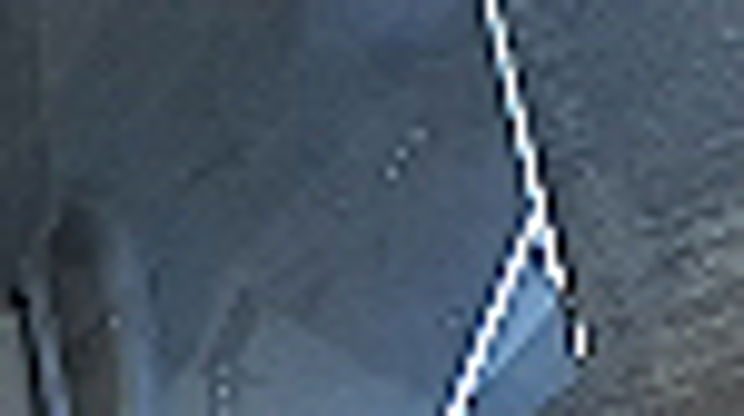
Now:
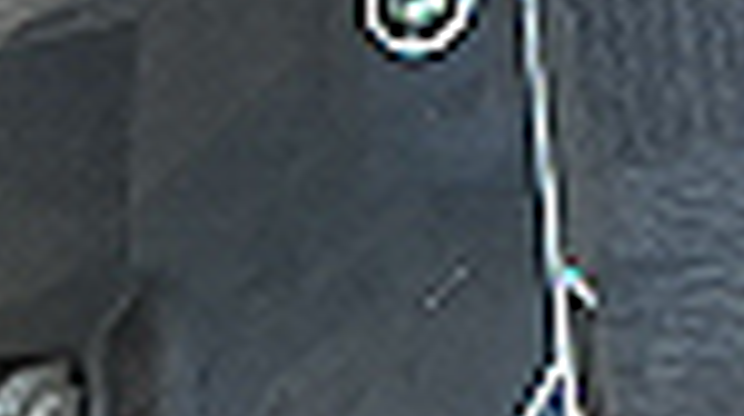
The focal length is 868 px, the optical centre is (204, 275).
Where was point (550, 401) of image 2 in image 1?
[530, 255]
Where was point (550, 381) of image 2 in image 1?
[530, 233]
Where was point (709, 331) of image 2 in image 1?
[630, 199]
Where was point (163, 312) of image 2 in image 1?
[99, 220]
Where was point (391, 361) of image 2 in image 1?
[357, 238]
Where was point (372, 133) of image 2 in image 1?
[305, 1]
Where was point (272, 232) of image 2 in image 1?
[210, 119]
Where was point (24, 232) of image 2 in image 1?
out of view
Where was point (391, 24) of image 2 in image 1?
out of view
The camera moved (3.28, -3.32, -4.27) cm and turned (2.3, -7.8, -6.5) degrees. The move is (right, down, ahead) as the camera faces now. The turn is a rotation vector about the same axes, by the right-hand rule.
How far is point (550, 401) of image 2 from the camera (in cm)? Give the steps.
Same point in image 1: (530, 255)
Lens distortion: small
With the camera's turn undone = (530, 255) rotated by (-2.3, 7.8, 6.5) degrees = (671, 336)
Shift in x = 671 - 550 = 121 px
Pixels from centre = 671 - 204 = 467 px
Depth = (focal length * move right - pixels from centre * move ahead) / shift = (868 * 3.28 - 467 * (-4.27)) / 121 = (2847.04 - (-1994.09)) / 121 = 4841.13 / 121 = 40.0 cm
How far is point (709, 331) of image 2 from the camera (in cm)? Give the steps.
Same point in image 1: (630, 199)
Lens distortion: small
With the camera's turn undone = (630, 199) rotated by (-2.3, 7.8, 6.5) degrees = (792, 289)
Shift in x = 792 - 709 = 83 px
Pixels from centre = 792 - 204 = 588 px
Depth = (focal length * move right - pixels from centre * move ahead) / shift = (868 * 3.28 - 588 * (-4.27)) / 83 = (2847.04 - (-2510.76)) / 83 = 5357.8 / 83 = 64.6 cm
